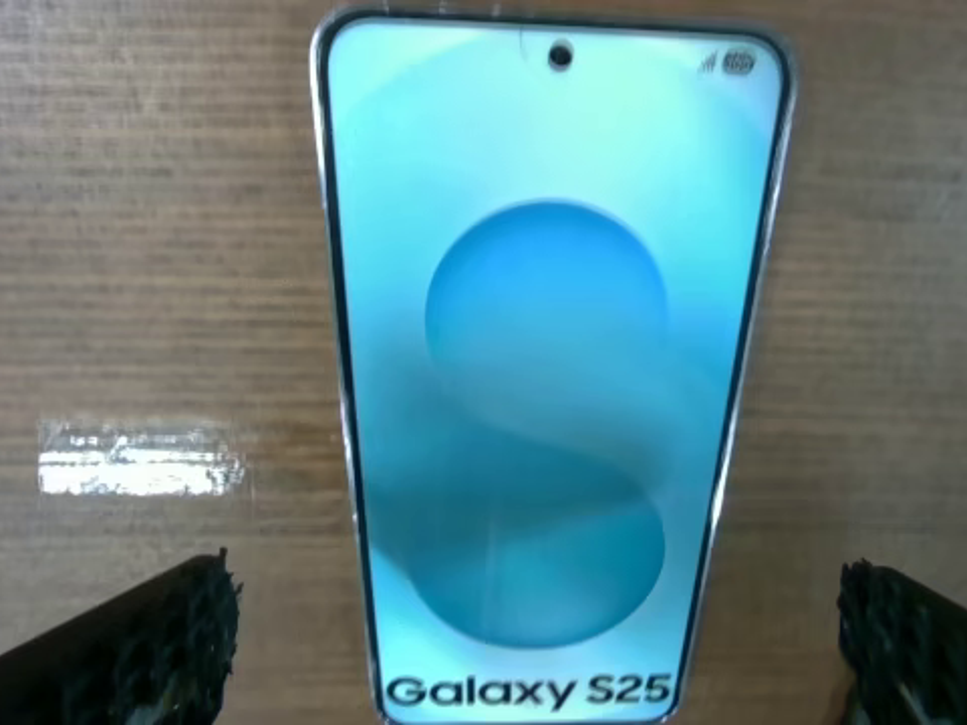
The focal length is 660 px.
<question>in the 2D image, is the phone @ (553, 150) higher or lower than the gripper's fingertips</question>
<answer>Higher</answer>
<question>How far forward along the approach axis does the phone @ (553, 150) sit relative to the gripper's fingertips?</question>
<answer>Approximately 3.5 cm</answer>
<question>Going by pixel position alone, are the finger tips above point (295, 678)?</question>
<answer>Yes</answer>
